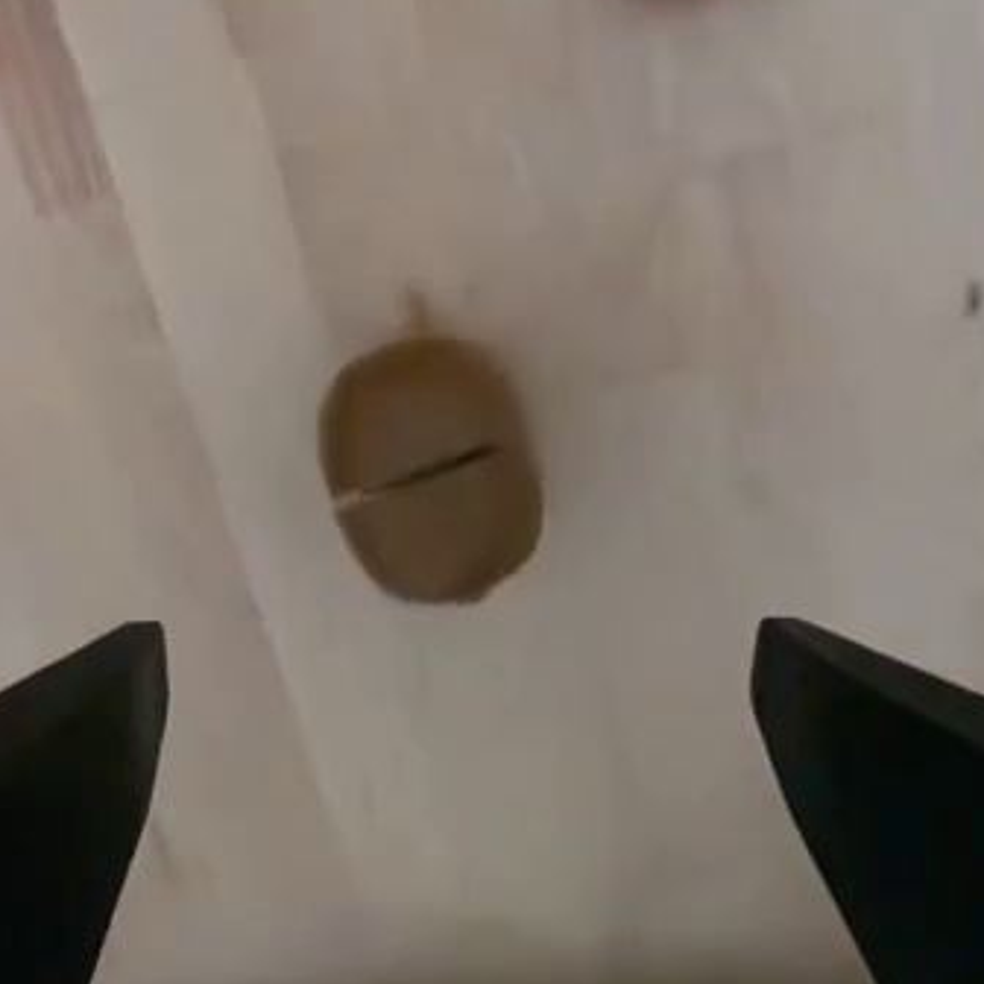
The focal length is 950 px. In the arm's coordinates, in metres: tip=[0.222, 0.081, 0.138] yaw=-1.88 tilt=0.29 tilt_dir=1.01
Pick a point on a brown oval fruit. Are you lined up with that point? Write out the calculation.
Brown oval fruit: pixel (431, 475)
Spot straight below the gripper: (567, 409)
Error right in the image ≈ -0.027 m
Error up in the image ≈ -0.009 m
Image right, in the arm's axes = (cos(yaw), sin(yaw)) = (cos(-1.88), sin(-1.88)) = (-0.304, -0.953)
Image up, in the arm's axes = (-sin(yaw), cos(yaw)) = (0.953, -0.304)
Move = error right × image right + error up × image up = -0.027 × (-0.304, -0.953) + (-0.009) × (0.953, -0.304) = (0.000, 0.028) m
Target = tip + move = (0.222, 0.081) + (0.000, 0.028) = (0.222, 0.109) m
Distance to move = √(0.000² + 0.028²) = 0.028 m
Lined up (within 0.02 m)? 0.028 ≥ 0.02, so no
